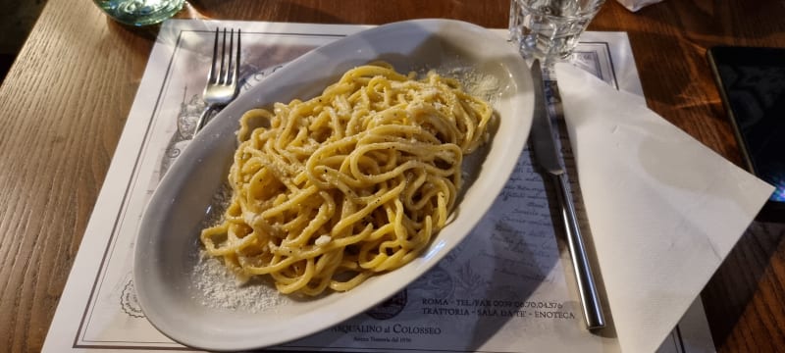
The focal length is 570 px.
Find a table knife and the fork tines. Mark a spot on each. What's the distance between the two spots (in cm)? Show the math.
Table knife: at (564, 201), depth ≈ 40.5 cm
Fork tines: at (226, 59), depth ≈ 50.8 cm
Difference in the image plane ≈ 29.9 cm
Depth difference = 50.8 − 40.5 = 10.3 cm
Total distance = √(difference in the image plane² + depth difference²) = √(29.9² + 10.3²) = 31.6 cm
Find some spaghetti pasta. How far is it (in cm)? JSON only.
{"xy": [345, 178], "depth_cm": 38.1}
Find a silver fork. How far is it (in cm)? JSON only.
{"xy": [221, 76], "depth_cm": 48.7}
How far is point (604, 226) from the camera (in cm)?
38.8
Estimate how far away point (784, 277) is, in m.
0.384
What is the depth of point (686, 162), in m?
0.407
